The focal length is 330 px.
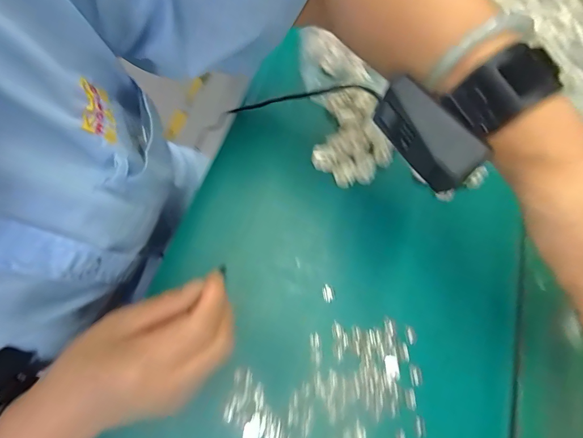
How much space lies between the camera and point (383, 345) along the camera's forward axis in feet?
0.879

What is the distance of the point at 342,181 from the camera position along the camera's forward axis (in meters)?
0.313

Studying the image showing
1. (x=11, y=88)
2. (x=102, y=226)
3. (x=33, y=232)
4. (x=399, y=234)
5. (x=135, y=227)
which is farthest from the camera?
(x=399, y=234)

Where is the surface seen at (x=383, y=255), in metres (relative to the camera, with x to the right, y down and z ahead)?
(0.086, 0.034, 0.304)

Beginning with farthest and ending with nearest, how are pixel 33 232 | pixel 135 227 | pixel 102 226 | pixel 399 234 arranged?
pixel 399 234 → pixel 135 227 → pixel 102 226 → pixel 33 232

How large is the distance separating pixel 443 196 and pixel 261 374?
0.230 meters

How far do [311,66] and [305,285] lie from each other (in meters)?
0.240

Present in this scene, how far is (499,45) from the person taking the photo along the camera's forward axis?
173 millimetres

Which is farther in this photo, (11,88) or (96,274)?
(96,274)

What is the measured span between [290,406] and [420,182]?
0.754ft

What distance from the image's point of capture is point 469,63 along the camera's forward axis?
0.179 metres

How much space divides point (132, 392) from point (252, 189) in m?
0.204

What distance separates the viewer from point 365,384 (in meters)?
0.257

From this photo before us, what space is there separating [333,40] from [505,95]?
21.4 centimetres

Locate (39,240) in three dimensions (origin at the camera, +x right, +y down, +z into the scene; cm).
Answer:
(-15.3, 1.3, 19.8)

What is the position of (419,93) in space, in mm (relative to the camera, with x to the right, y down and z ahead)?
(73, -71, 185)

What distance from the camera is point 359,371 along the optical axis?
260 mm

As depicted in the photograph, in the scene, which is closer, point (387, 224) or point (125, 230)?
point (125, 230)

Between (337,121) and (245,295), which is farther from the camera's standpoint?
(337,121)

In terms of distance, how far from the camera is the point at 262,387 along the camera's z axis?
0.819 feet

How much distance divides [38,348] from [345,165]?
28.9 centimetres

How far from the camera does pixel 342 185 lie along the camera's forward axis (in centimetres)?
31.5

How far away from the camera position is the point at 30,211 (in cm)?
18.5
